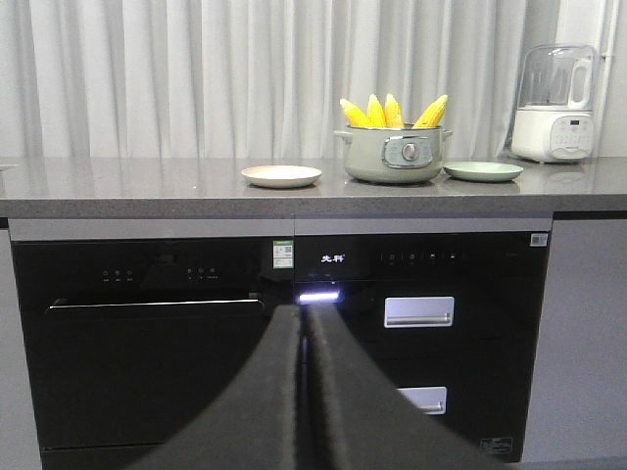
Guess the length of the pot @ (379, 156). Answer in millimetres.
233 mm.

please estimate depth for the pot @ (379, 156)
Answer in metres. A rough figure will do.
1.12 m.

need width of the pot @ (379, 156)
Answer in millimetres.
124 mm.

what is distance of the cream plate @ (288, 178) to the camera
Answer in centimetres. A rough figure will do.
108 cm.

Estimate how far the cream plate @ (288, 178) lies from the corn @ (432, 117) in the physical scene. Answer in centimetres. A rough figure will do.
40 cm.

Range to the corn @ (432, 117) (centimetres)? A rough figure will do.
120 cm.

